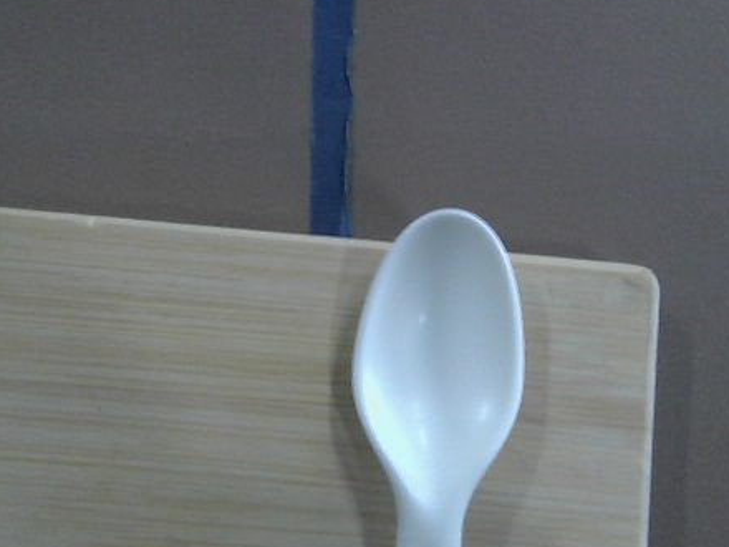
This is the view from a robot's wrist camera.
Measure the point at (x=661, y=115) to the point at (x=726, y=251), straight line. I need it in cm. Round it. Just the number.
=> 4
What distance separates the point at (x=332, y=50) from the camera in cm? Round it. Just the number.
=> 18
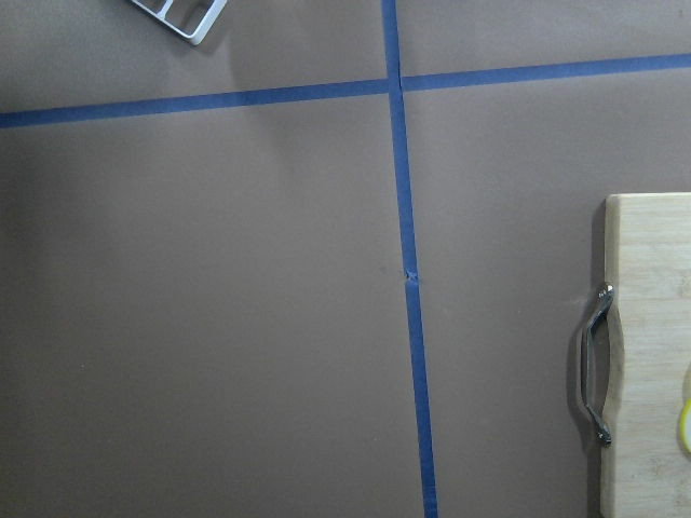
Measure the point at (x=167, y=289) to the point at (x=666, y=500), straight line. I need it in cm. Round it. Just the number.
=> 39
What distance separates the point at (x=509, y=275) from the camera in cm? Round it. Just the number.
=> 36
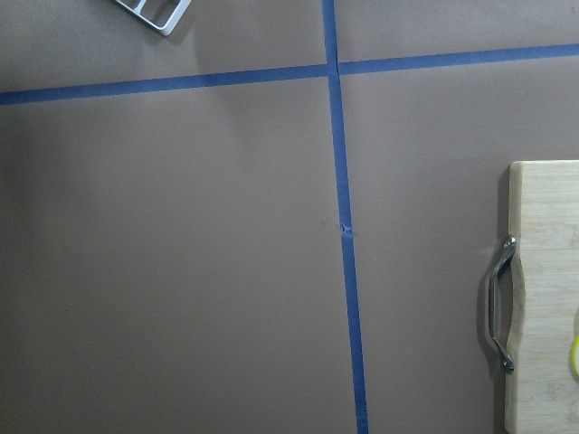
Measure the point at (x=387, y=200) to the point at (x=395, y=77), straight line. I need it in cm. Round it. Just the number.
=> 10
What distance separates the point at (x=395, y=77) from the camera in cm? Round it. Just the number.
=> 35
